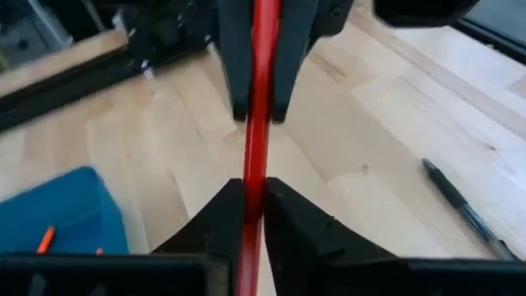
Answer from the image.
**Question:** Where do I need to move, side to side and up and down, to be pointing at the black pen? Give it in m. Format: JSON Positive means left and down.
**Answer:** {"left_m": -0.206, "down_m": 0.113}

**Question:** how much further does the gripper need to advance to be level with the black pen
Give it in m. Format: JSON
**Answer:** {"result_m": 0.111}

